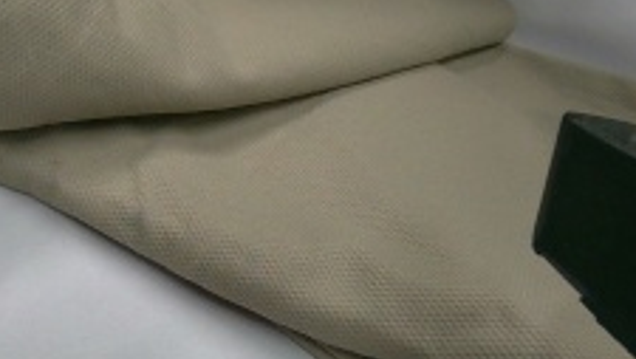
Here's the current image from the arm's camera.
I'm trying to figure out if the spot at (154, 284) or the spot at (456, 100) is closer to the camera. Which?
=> the spot at (154, 284)
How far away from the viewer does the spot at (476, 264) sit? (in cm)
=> 14.0 centimeters
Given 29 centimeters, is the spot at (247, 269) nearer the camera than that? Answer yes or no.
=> yes
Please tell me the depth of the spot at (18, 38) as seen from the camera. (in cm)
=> 12.9 centimeters
